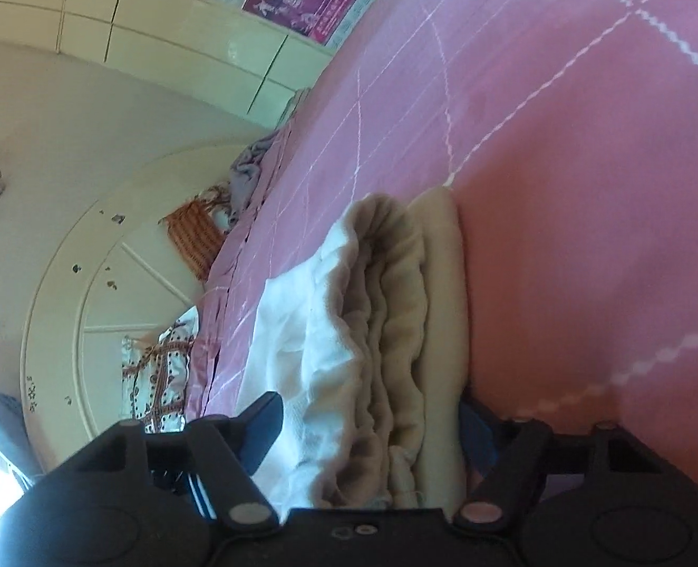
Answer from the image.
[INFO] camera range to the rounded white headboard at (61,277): 44.8 inches.
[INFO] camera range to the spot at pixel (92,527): 1.7 inches.
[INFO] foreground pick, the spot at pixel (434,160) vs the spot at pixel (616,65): The spot at pixel (616,65).
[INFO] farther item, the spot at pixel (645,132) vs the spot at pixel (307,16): The spot at pixel (307,16).
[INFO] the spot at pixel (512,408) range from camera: 5.0 inches.
